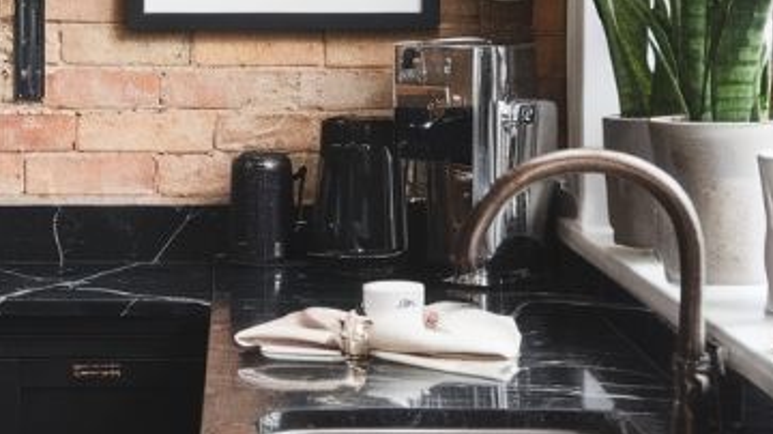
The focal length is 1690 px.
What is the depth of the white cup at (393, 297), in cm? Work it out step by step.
Endpoints: (361, 301), (426, 297)
Actual span ≈ 8.3 cm
Span in the image = √((426 - 361)² + (301 - 297)²) = 65 px
Depth = focal length × actual span / span in the image = 1690 × 8.3 / 65 = 215.8 cm
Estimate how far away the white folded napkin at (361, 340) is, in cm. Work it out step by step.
Endpoints: (235, 338), (521, 338)
Actual span ≈ 36.2 cm
Span in the image = 521 - 235 = 286 px
Depth = focal length × actual span / span in the image = 1690 × 36.2 / 286 = 213.9 cm
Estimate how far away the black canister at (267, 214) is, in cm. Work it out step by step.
Endpoints: (269, 150), (262, 265)
Actual span ≈ 19.3 cm
Span in the image = √((269 - 262)² + (265 - 150)²) = 115 px
Depth = focal length × actual span / span in the image = 1690 × 19.3 / 115 = 283.6 cm
